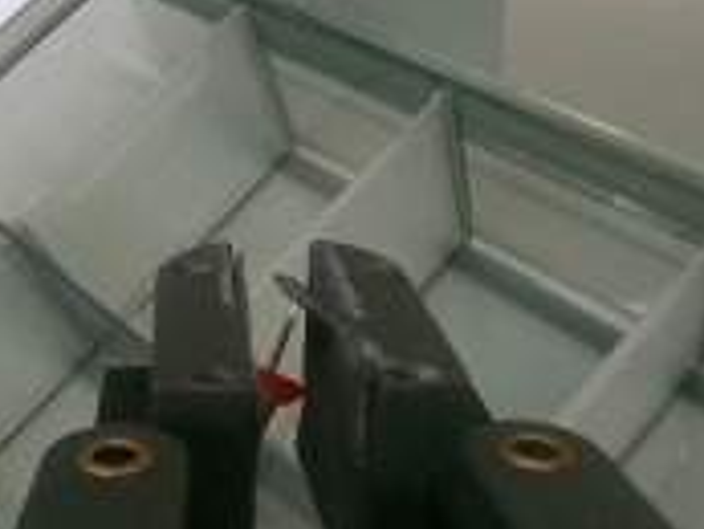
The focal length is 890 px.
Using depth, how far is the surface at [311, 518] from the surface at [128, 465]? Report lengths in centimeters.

About 9 centimetres

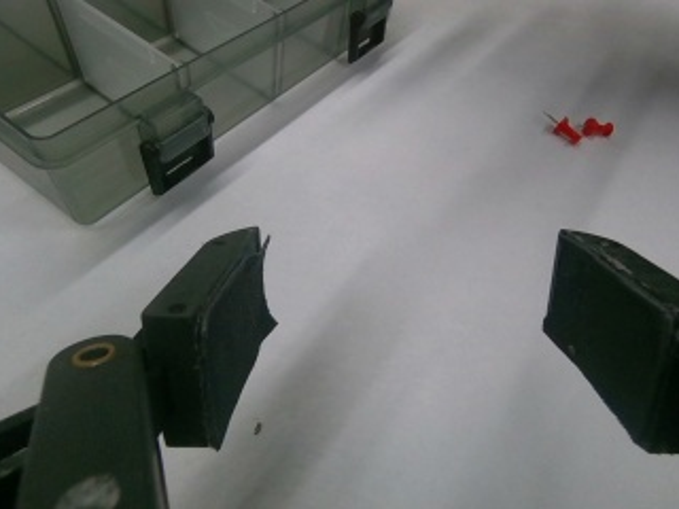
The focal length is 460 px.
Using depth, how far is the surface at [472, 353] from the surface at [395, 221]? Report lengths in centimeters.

About 6 centimetres

